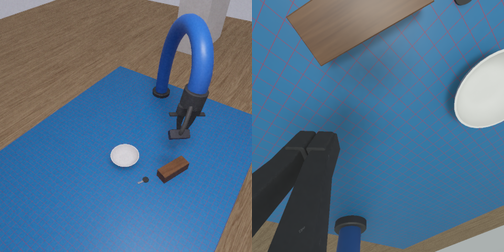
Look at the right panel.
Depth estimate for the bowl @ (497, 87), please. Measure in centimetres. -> ~19.9 centimetres
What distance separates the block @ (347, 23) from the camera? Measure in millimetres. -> ~123 millimetres
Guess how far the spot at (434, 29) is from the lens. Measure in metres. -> ~0.160 metres
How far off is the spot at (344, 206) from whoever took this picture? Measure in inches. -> ~14.6 inches
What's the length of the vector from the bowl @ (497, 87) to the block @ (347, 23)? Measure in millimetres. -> ~217 millimetres
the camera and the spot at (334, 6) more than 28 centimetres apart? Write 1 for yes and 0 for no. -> 0
